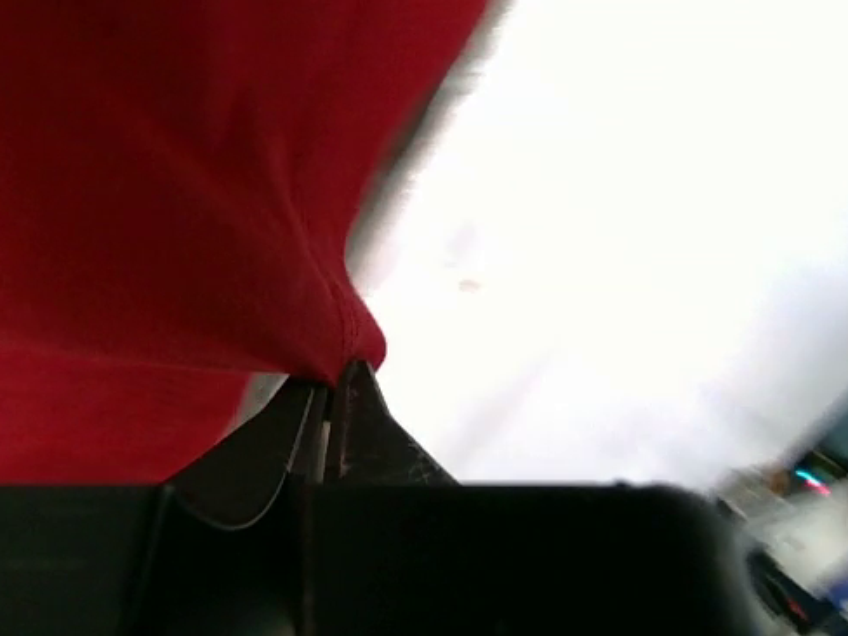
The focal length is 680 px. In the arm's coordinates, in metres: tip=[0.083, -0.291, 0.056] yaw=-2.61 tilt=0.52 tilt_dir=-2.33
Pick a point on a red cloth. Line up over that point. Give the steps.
Red cloth: at (113, 99)
Spot straight below the gripper: (310, 337)
Error right in the image ≈ -0.026 m
Error up in the image ≈ 0.056 m
Image right, in the arm's axes = (cos(yaw), sin(yaw)) = (cos(-2.61), sin(-2.61)) = (-0.862, -0.507)
Image up, in the arm's axes = (-sin(yaw), cos(yaw)) = (0.507, -0.862)
Move = error right · image right + error up · image up = -0.026 · (-0.862, -0.507) + 0.056 · (0.507, -0.862) = (0.051, -0.035) m
New position = tip + move = (0.083, -0.291) + (0.051, -0.035) = (0.134, -0.326) m
Distance to move = √(0.051² + (-0.035)²) = 0.062 m
Lined up before moving (within 0.02 m)? 0.062 ≥ 0.02, so no
